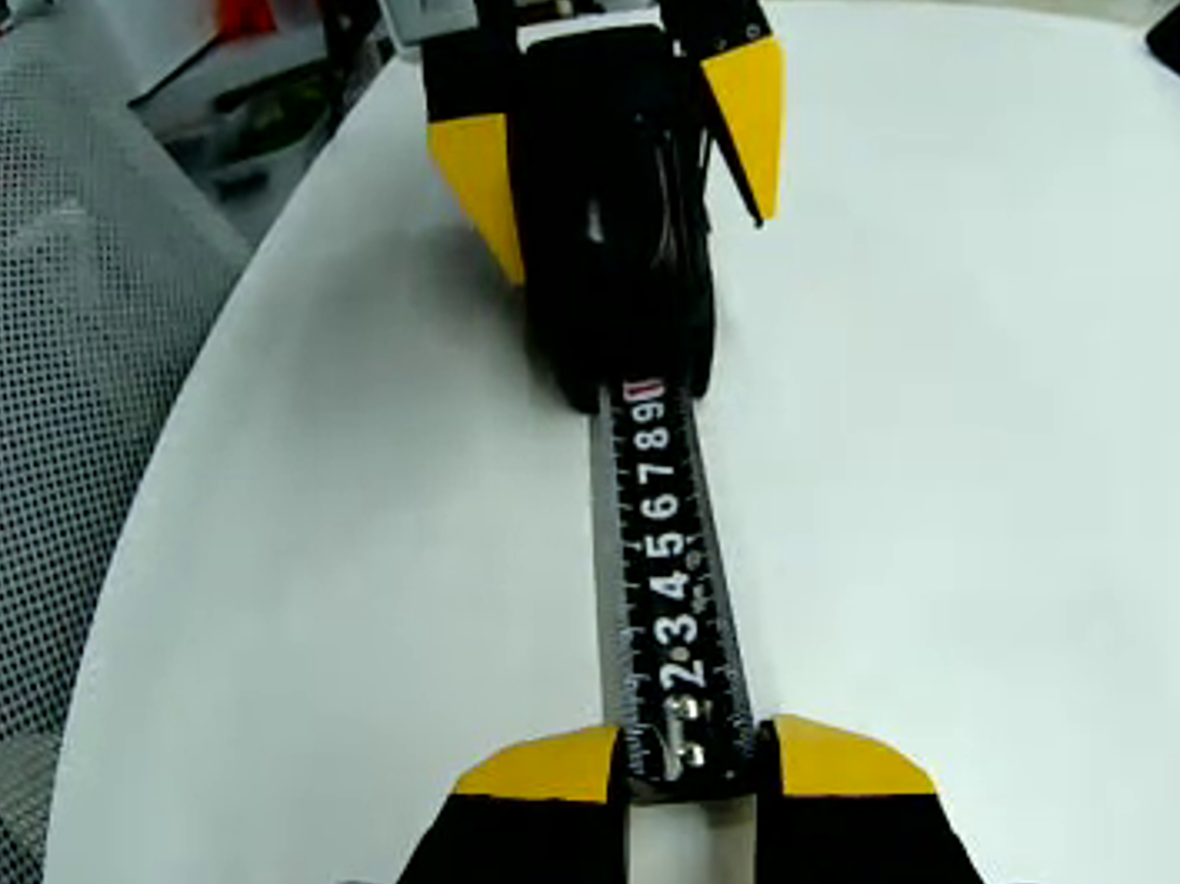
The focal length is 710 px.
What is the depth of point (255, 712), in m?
0.13
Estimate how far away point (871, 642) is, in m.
0.14
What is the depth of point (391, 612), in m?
0.15
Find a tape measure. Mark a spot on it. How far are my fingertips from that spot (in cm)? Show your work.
Where the fingertips would meet: pixel (714, 699), depth ~ 12.5 cm
Tape measure: pixel (681, 712), depth ~ 11.8 cm
Ahead = object depth - fingertip depth = 11.8 - 12.5 = -0.7 cm
Right of the fingertips ~ -0.6 cm
Down from the fingertips ~ -0.1 cm
Straight-line distance = sqrt(ahead**2 + right**2 + down**2) = sqrt((-0.7)**2 + (-0.6)**2 + (-0.1)**2) = 0.9 cm
